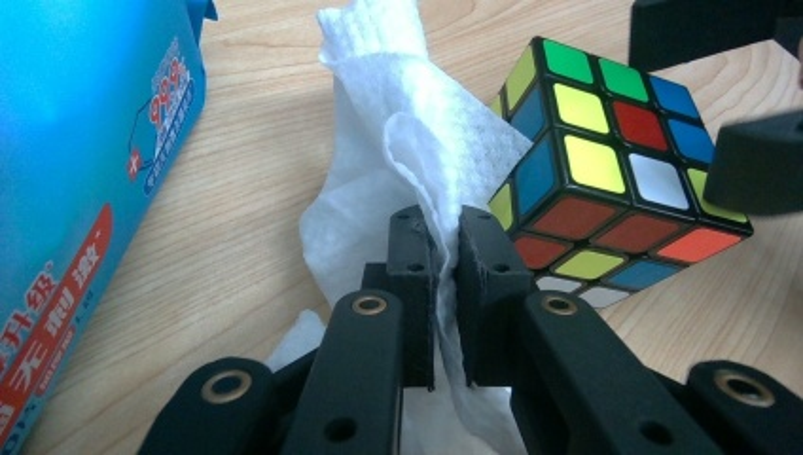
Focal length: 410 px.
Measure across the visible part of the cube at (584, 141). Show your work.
True size: about 7.6 cm
Edge pixels: (537, 39), (651, 283)
Size in pixels = sqrt((651 - 537)^2 + (283 - 39)^2) = 269 px
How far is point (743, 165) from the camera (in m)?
0.09
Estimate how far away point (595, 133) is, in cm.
10.1
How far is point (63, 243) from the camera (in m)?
0.07
